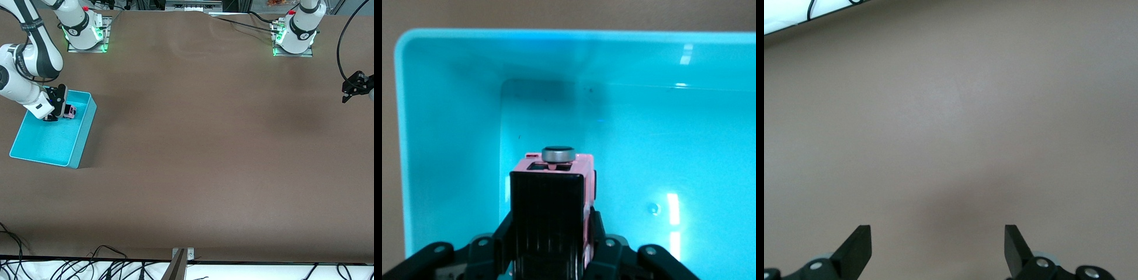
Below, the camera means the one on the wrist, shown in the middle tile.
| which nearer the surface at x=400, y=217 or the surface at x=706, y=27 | The surface at x=706, y=27. |
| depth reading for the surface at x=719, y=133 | 19 cm. |
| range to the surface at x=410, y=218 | 13 cm. |
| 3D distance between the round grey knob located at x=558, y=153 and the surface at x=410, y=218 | 10 cm. |
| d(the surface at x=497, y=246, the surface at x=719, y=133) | 19 cm. |
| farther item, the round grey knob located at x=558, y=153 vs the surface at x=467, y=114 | The surface at x=467, y=114. |
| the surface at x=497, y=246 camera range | 12 cm. |
